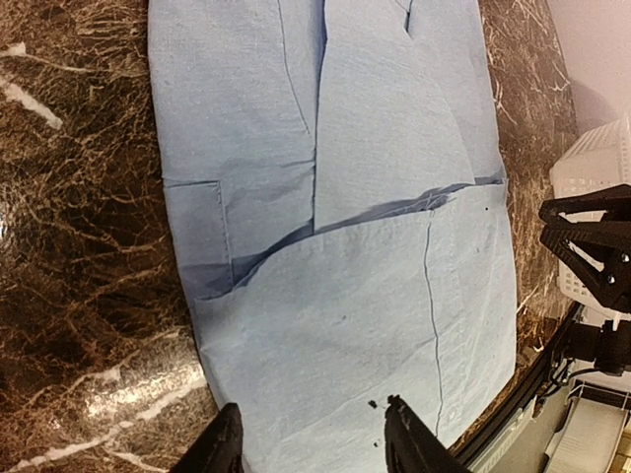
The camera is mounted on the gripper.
### Give me the range from the camera to the spot at pixel <305, 247>. A rough figure will do.
Approximately 6 in.

### From the camera's viewpoint, is the spot at pixel <128, 441> closer in than the spot at pixel <296, 30>? Write 1 for yes and 0 for no.
1

### How much distance separates the camera from the spot at pixel <596, 227>? A rough figure will do.
Approximately 6 in.

### the depth at the spot at pixel <48, 88>? A rough figure will do.
Approximately 4 in.

